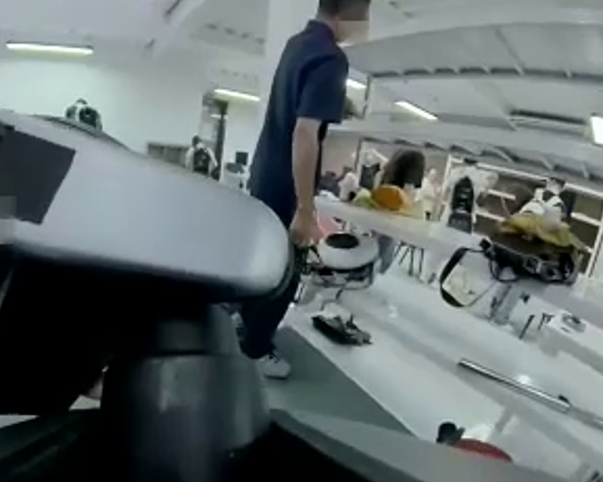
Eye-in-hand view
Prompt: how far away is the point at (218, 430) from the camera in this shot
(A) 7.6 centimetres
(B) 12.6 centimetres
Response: (A)

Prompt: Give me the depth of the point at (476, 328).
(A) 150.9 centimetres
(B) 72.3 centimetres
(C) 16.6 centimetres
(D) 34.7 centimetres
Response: (A)

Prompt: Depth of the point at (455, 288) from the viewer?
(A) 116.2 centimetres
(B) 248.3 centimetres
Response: (A)

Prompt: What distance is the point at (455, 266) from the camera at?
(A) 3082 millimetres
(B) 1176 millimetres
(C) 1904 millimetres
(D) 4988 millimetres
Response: (B)

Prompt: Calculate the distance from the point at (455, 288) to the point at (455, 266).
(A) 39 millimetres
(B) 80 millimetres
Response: (B)

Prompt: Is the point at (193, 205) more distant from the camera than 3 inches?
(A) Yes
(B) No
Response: (B)

